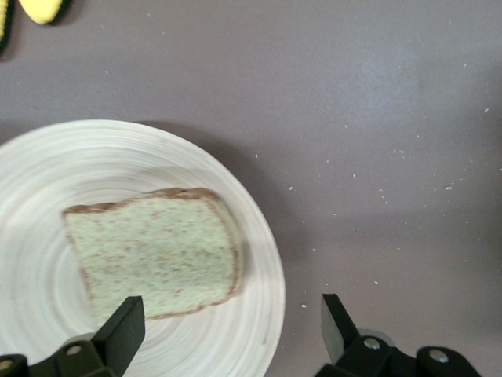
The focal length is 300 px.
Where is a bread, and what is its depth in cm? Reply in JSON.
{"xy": [157, 251], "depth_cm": 23.7}
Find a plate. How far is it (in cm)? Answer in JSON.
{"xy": [94, 157], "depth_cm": 24.6}
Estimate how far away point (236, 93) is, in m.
0.261
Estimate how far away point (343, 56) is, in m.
0.251
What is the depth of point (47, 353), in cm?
27.9
